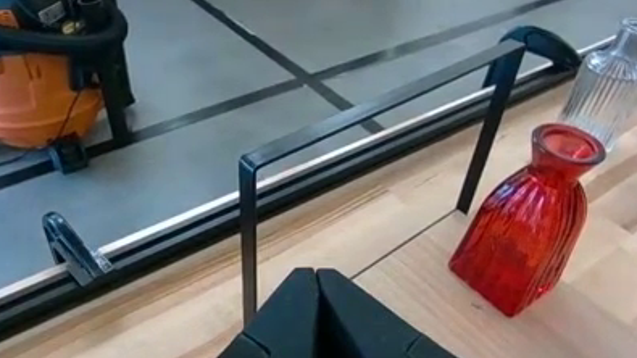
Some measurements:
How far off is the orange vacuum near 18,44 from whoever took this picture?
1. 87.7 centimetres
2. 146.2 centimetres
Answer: 2
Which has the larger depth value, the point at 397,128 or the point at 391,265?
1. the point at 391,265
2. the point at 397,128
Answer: 2
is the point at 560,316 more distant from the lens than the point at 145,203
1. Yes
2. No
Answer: 2
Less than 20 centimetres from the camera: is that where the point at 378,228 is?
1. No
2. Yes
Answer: 1
